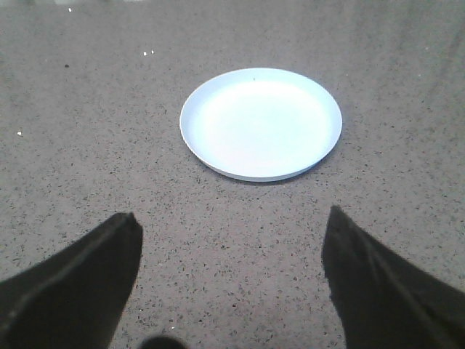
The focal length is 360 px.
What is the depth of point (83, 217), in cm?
35.1
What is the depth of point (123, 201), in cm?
36.2
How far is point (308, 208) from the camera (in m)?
0.348
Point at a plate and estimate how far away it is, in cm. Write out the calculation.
Location: (257, 123)
Edges: (180, 124), (341, 124)
Size in the image = 341 - 180 = 161 px
Real size ≈ 18.1 cm
Distance from the camera = focal length · real size / size in the image = 360 · 18.1 / 161 = 40.5 cm
